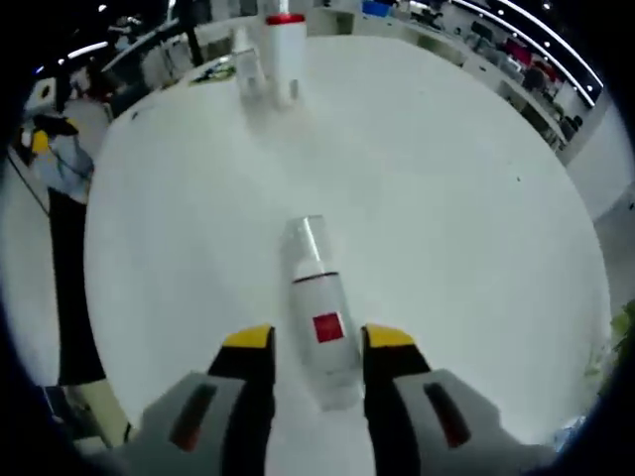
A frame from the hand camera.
Quick check: how far is the white desk seen at (446,198) from the fallen bottle seen at (319,318)?
About 7 inches.
In terms of distance to the camera, which is greater: the fallen bottle seen at (319,318) or the point at (413,246)?
The point at (413,246).
Can you tell if the point at (468,330) is more than 2.9 inches away from the camera?
Yes.
how far is the point at (413,246) from the point at (168,137) in real life
About 13 inches.
What's the z-distance of the point at (417,170) from the camera?
About 8 inches.
